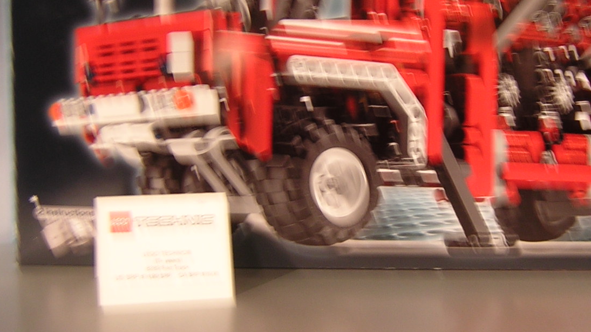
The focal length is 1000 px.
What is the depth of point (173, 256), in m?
0.58
